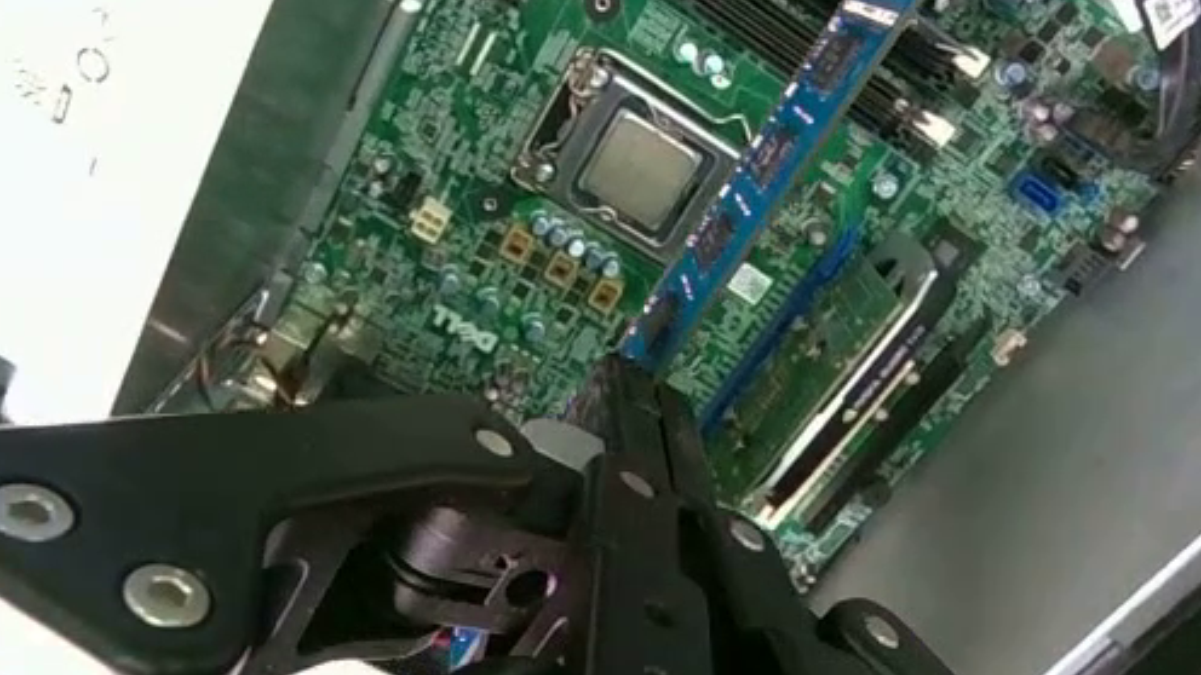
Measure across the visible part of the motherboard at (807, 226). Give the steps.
Real size ~ 24.5 cm
Endpoints: (394, 73), (1043, 314)
Size in pixels = sqrt((1043 - 394)**2 + (314 - 73)**2) = 692 px
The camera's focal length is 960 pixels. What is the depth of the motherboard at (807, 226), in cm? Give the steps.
Distance from the camera = focal length * real size / size in pixels = 960 * 24.5 / 692 = 34.0 cm
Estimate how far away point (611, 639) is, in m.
0.089
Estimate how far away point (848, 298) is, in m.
0.308
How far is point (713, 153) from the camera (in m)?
0.321
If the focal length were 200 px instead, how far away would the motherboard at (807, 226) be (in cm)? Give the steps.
Distance from the camera = focal length * real size / size in pixels = 200 * 24.5 / 692 = 7.1 cm
